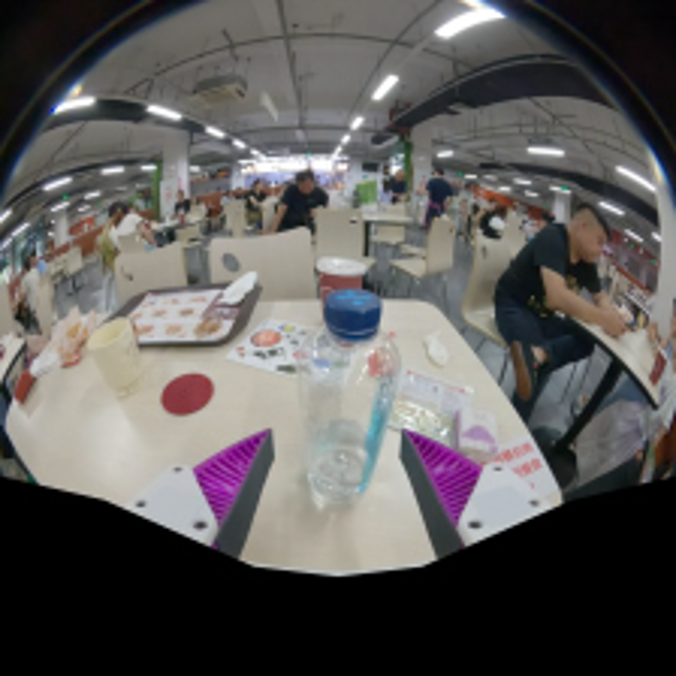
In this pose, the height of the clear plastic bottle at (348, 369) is 21 cm.
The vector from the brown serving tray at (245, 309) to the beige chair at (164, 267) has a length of 54 cm.
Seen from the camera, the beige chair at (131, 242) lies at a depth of 161 cm.
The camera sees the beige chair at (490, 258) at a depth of 118 cm.
